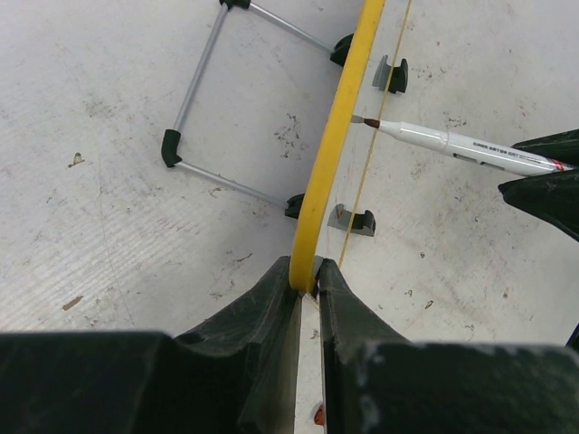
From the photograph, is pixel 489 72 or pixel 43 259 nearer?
pixel 43 259

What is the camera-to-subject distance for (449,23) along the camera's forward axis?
401 millimetres

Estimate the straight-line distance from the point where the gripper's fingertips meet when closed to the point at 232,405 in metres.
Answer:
0.096

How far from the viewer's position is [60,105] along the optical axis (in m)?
0.269

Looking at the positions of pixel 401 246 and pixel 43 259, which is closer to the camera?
pixel 43 259

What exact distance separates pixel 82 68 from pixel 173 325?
0.185m

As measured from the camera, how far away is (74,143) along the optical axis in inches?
10.58

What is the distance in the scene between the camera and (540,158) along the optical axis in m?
0.158

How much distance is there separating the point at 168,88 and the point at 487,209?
315 mm

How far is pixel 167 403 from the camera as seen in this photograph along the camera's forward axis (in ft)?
0.115

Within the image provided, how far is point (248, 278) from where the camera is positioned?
294 millimetres

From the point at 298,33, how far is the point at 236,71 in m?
0.068

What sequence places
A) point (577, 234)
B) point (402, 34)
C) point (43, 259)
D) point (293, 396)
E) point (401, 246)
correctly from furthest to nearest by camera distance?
point (402, 34) > point (401, 246) > point (43, 259) > point (577, 234) > point (293, 396)

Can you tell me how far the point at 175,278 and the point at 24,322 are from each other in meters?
0.088

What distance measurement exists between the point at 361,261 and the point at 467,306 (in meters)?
0.122

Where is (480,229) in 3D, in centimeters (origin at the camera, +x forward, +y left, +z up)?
(37.6, -19.1, -1.2)

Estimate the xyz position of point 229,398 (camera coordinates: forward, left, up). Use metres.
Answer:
(0.053, 0.008, -0.024)

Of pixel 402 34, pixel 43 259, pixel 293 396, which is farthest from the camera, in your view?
pixel 402 34

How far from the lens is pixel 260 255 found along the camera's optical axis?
0.299 metres

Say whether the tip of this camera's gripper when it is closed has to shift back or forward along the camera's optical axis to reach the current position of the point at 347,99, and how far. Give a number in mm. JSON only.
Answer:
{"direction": "back", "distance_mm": 46}

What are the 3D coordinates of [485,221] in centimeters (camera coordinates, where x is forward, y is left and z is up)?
(37.9, -19.8, -0.4)

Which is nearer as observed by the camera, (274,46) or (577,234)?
(577,234)

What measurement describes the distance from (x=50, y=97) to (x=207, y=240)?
5.41 inches

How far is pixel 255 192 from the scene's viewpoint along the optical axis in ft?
0.994

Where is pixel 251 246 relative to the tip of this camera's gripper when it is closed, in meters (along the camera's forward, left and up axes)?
(0.149, 0.036, -0.003)

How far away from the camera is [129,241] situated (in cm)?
27.1

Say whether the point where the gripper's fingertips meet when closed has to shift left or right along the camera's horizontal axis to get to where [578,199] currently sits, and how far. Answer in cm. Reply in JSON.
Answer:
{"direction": "right", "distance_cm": 11.3}
